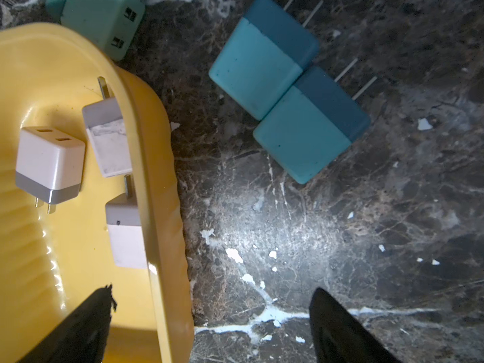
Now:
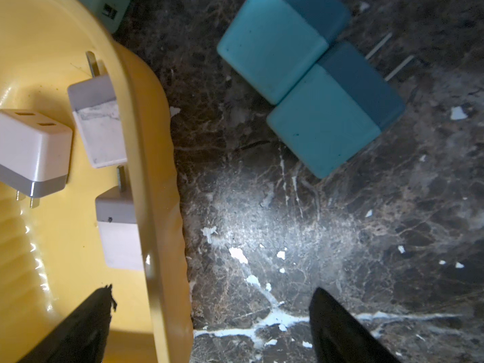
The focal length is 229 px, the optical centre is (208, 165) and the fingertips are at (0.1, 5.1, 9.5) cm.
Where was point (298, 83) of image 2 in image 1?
[278, 102]
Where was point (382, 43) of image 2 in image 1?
[350, 66]
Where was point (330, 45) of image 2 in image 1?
[304, 69]
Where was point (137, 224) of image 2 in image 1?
[141, 226]
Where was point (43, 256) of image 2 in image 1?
[58, 258]
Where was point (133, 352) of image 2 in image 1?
[138, 348]
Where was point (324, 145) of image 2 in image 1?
[303, 155]
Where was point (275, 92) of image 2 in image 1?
[259, 109]
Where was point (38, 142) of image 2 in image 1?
[56, 155]
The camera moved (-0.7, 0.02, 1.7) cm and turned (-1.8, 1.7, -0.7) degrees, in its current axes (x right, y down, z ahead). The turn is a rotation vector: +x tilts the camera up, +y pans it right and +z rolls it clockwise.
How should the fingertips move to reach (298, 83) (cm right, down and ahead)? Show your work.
Match in image 1: (278, 102)
Lens distortion: small
Without the rotation = (278, 102) rotated by (1.8, -1.7, 0.7) degrees = (272, 96)
Shift in x = 272 - 298 = -26 px
Pixels from centre = 272 - 208 = 64 px
Depth = (focal length * move right - pixels from centre * move ahead) / shift = (229 * (-0.7) - 64 * 1.7) / (-26) = (-160.3 - 108.8) / (-26) = -269.1 / (-26) = 10.4 cm
Right of the camera ~ 4.1 cm
Down from the camera ~ -3.5 cm
From the fingertips = (right, down, depth) - fingertips = (4.1, -3.5, 10.4) - (0.1, 5.1, 9.5) = (4.0, -8.6, 0.9) cm
If I closed now, would that point be between the fingertips? no
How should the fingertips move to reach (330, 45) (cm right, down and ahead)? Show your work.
Match in image 1: (304, 69)
Lens distortion: small
Without the rotation = (304, 69) rotated by (1.8, -1.7, 0.7) degrees = (299, 63)
Shift in x = 299 - 330 = -31 px
Pixels from centre = 299 - 208 = 91 px
Depth = (focal length * move right - pixels from centre * move ahead) / shift = (229 * (-0.7) - 91 * 1.7) / (-31) = (-160.3 - 154.7) / (-31) = -315 / (-31) = 10.2 cm
Right of the camera ~ 5.5 cm
Down from the camera ~ -5.0 cm
From the fingertips = (right, down, depth) - fingertips = (5.5, -5.0, 10.2) - (0.1, 5.1, 9.5) = (5.4, -10.1, 0.7) cm
If I closed now, would that point be between the fingertips? no
